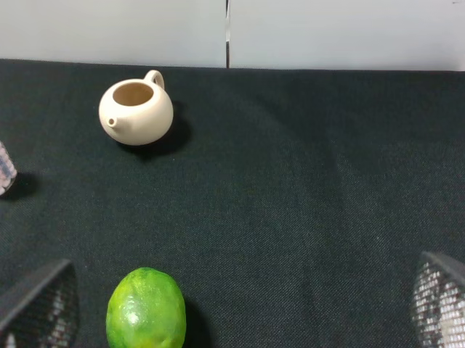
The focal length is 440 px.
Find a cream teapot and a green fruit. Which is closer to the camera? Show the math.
Cream teapot: pixel (136, 111), depth ~ 50.3 cm
Green fruit: pixel (145, 308), depth ~ 33.8 cm
Depths: 33.8 < 50.3
Closer to the camera: green fruit
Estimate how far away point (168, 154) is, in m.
0.535
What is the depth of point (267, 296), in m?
0.409
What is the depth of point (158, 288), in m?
0.353
